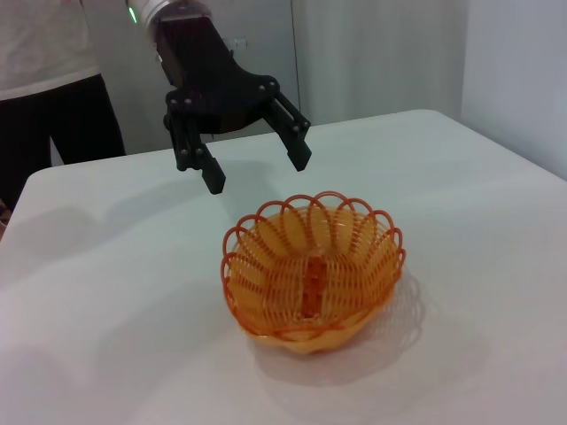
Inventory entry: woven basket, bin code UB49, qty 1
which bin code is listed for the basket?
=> UB49
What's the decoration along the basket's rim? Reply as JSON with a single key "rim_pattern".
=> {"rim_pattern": "looped scallops"}
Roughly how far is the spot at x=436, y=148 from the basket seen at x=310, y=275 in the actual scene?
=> Around 35.7 cm.
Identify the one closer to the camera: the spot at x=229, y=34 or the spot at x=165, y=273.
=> The spot at x=165, y=273.
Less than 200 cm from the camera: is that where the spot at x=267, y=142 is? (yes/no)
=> Yes.
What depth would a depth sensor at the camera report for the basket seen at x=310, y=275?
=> Around 45.9 cm.
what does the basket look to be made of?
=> woven plastic
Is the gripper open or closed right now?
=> The gripper is open.
